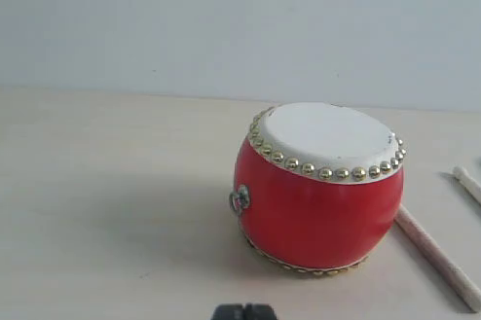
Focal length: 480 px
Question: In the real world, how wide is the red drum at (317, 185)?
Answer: roughly 13.3 cm

